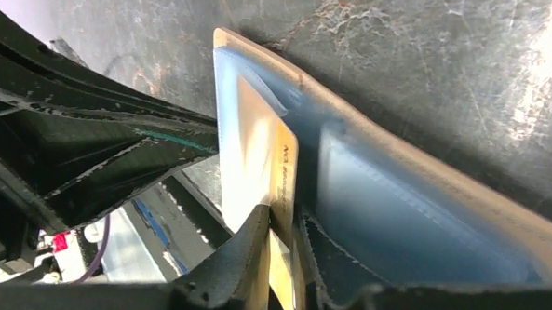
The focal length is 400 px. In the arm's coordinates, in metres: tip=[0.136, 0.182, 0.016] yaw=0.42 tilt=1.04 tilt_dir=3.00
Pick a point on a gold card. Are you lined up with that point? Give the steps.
Gold card: at (260, 154)
Where the gripper would land, going straight down: (303, 204)
Gap right in the image ~ -0.009 m
Gap up in the image ~ 0.021 m
Image right, in the arm's axes = (cos(yaw), sin(yaw)) = (cos(0.42), sin(0.42)) = (0.913, 0.408)
Image up, in the arm's axes = (-sin(yaw), cos(yaw)) = (-0.408, 0.913)
Move = gap right * image right + gap up * image up = -0.009 * (0.913, 0.408) + 0.021 * (-0.408, 0.913) = (-0.017, 0.016) m
Goal = tip + move = (0.136, 0.182) + (-0.017, 0.016) = (0.119, 0.198) m
Distance to move = sqrt((-0.017)**2 + 0.016**2) = 0.023 m
Lined up (within 0.02 m)? 0.023 >= 0.02, so no
